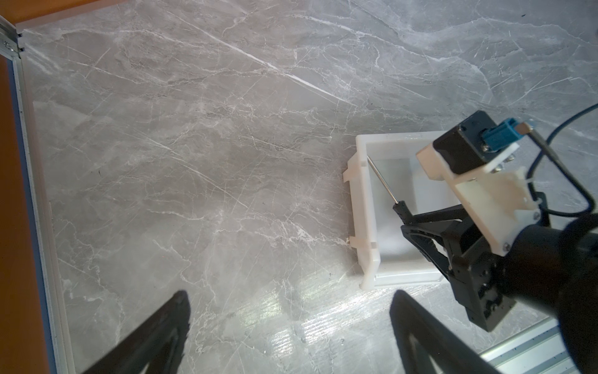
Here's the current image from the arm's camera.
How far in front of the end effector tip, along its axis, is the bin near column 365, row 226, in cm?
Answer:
Around 14.7 cm forward.
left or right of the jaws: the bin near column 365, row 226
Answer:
I'm going with right.
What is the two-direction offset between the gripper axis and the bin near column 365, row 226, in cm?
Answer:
It's 8.8 cm right and 7.3 cm down.
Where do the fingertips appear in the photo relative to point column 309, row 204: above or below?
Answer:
In the photo, the fingertips are below point column 309, row 204.
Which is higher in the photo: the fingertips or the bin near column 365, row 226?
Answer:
In the photo, the bin near column 365, row 226 appears higher than the fingertips.
